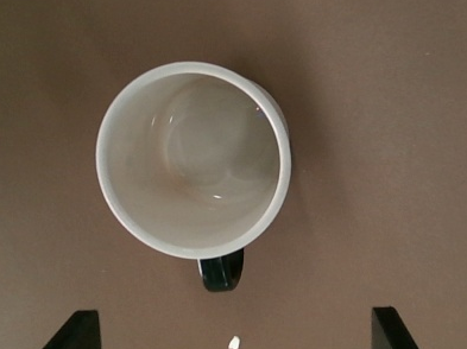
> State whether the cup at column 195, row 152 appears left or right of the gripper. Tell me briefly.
Left, that's it.
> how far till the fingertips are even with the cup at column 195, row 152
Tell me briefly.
0.149 meters along the approach axis.
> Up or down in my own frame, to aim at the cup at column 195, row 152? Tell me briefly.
Go up.
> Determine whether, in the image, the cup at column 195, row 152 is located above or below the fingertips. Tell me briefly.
In the image, the cup at column 195, row 152 is above the fingertips.
